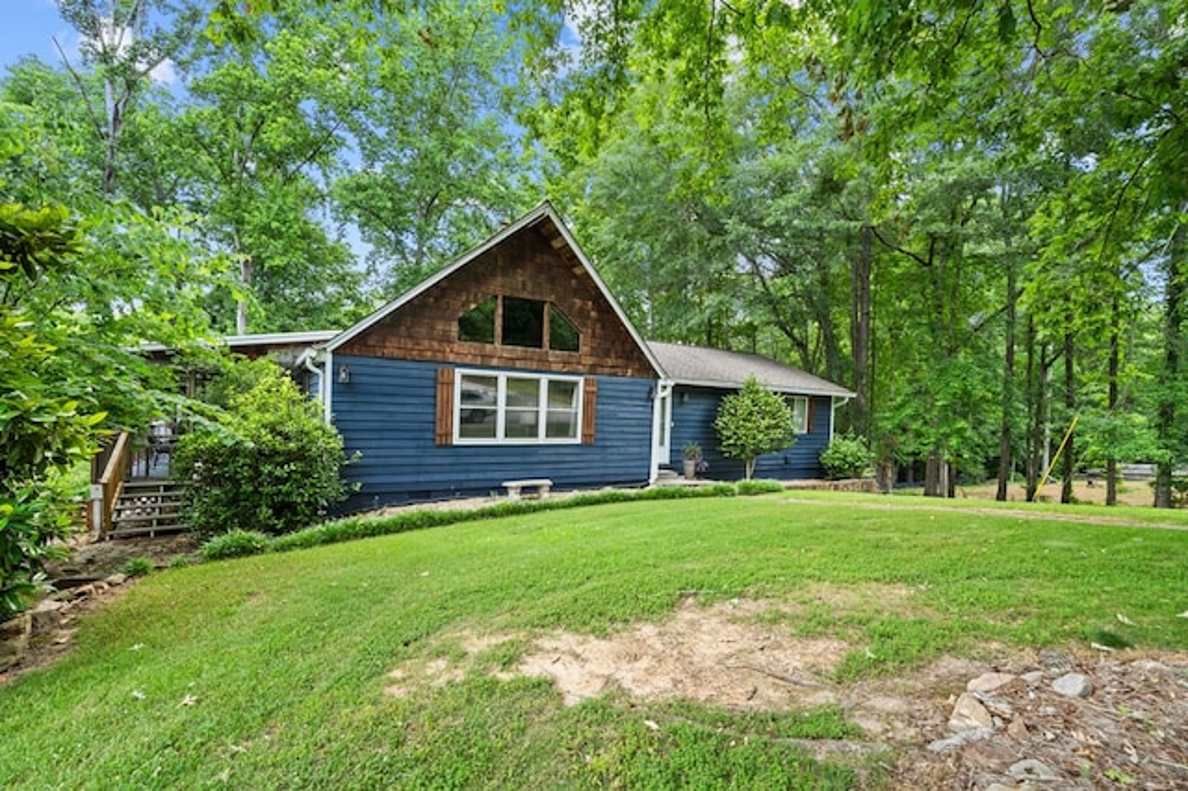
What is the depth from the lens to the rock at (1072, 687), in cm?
249.0
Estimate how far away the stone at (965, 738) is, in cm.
212.7
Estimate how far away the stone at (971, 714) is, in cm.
227.3
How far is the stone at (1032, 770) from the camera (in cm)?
189.1
